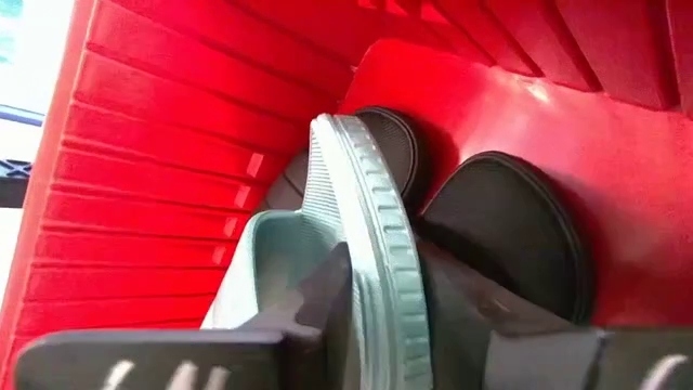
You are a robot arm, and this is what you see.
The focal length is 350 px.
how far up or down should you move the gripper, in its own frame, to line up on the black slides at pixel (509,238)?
down by 0.9 inches
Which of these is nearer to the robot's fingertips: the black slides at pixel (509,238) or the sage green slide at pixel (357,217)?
the sage green slide
